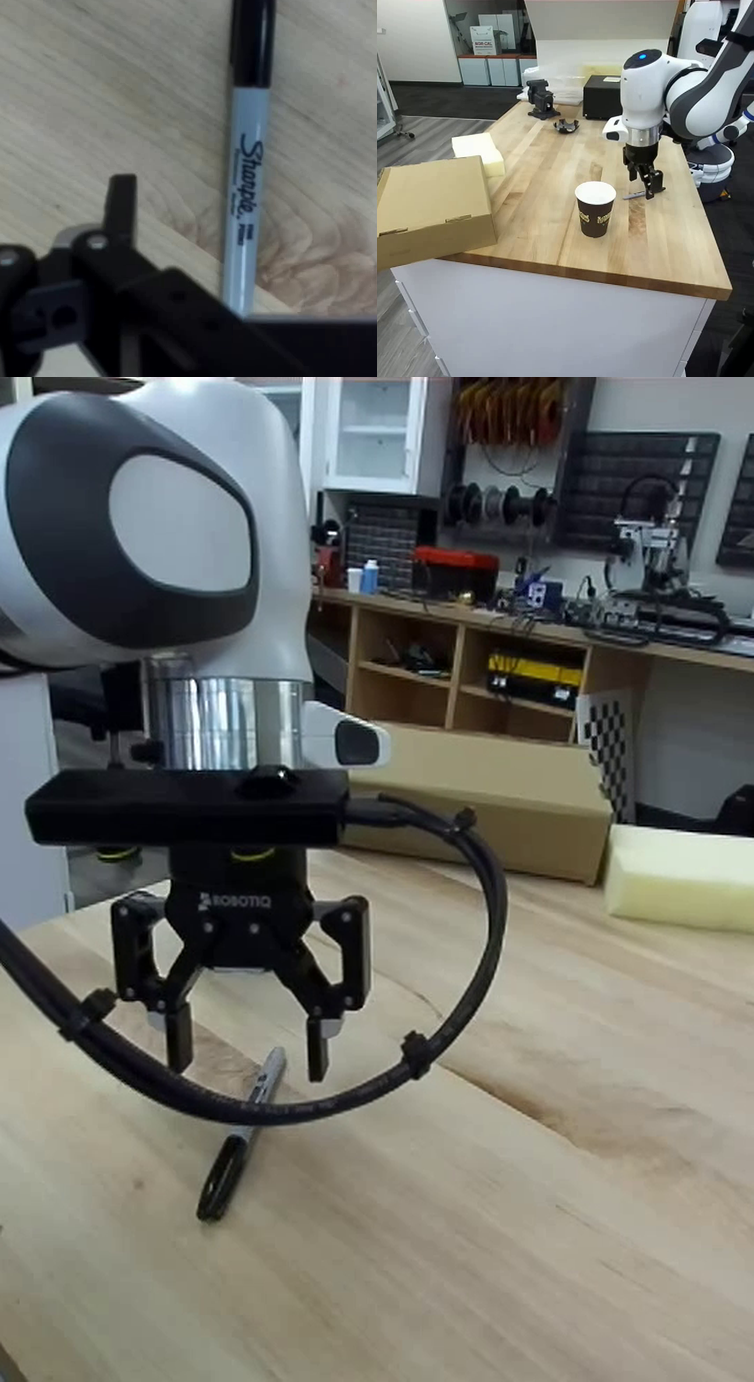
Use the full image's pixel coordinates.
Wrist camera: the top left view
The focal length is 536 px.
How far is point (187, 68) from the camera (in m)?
0.19
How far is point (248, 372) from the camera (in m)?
0.07
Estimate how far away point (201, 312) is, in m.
0.09
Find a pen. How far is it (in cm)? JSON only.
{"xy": [247, 172], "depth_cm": 18.0}
